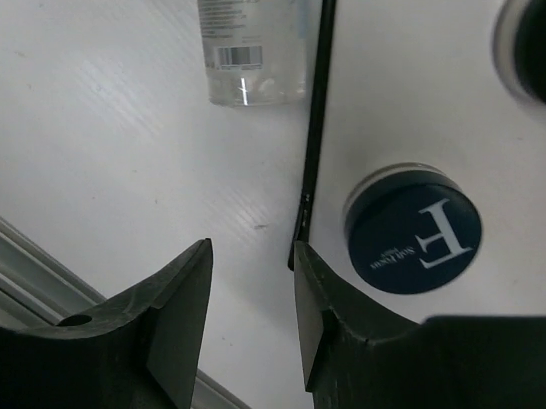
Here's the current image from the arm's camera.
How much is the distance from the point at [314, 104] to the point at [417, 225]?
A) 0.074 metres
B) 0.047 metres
A
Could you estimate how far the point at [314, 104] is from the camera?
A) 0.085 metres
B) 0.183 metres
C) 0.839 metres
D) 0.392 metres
B
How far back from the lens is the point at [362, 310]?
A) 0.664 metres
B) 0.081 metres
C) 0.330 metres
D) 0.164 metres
B
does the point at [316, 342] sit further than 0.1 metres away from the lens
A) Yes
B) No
B
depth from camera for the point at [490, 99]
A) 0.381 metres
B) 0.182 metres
B
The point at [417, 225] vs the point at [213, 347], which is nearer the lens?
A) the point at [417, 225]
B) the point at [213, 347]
A
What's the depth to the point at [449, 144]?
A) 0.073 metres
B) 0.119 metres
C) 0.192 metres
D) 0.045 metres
C
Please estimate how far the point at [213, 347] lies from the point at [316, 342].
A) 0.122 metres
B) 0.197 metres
B
